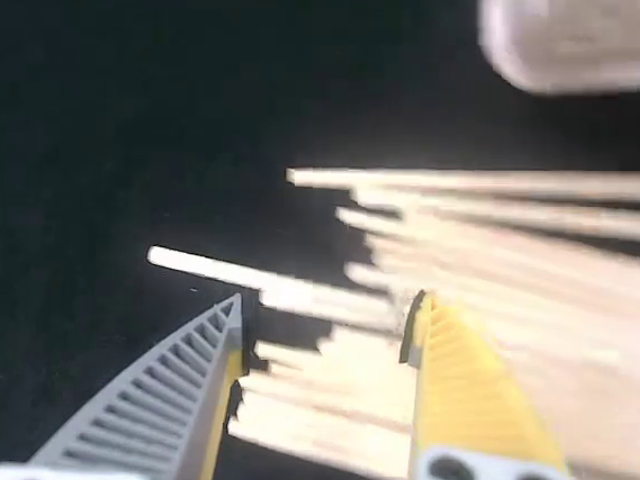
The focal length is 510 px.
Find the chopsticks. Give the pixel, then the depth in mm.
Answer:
(493, 277), 178 mm

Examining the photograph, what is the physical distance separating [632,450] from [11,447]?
0.695 ft

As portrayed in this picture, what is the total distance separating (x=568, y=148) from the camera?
0.18m

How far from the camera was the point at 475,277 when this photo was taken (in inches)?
7.00

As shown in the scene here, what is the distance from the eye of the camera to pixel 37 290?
0.17 meters

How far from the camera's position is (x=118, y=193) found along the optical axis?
174mm

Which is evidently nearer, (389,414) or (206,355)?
(206,355)

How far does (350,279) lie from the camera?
17.7cm

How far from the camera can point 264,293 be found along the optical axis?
0.574 feet

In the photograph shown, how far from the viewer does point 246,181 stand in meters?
0.18

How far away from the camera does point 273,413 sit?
0.17 meters

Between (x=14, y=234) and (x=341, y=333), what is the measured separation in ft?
0.39

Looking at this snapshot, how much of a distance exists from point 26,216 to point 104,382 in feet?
0.21

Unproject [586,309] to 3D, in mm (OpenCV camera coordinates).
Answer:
(91, 24, 179)

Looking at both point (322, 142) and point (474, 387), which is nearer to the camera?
point (474, 387)

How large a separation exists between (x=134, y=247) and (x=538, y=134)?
0.473ft

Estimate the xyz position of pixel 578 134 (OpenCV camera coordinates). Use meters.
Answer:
(0.089, -0.036, 0.181)
